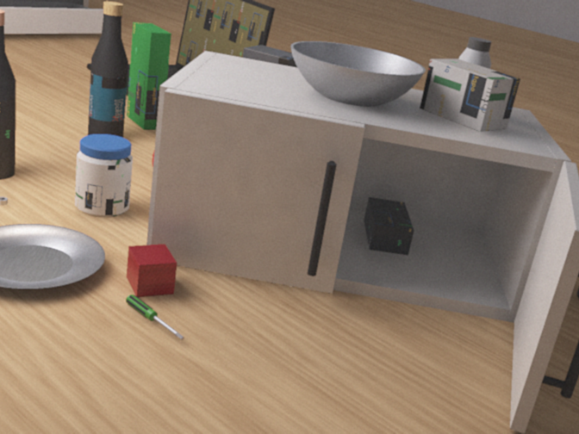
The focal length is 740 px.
> Which object has the greater depth, the screwdriver at column 148, row 313 or the box at column 147, row 72?
box
> Which object has the greater depth, the bowl at column 354, row 80 or the point at column 457, row 232?
point at column 457, row 232
> Which object has the greater depth, the point at column 189, row 23 or the plate at column 28, row 256?
point at column 189, row 23
> Which object has the greater depth, the point at column 54, row 88 or the point at column 126, row 224?
point at column 54, row 88
> Which object has the greater depth, the point at column 191, row 142 or the point at column 0, row 144?
point at column 0, row 144
> What distance separates the bowl at column 354, row 80 from the point at column 54, row 88, in millimetres?
899
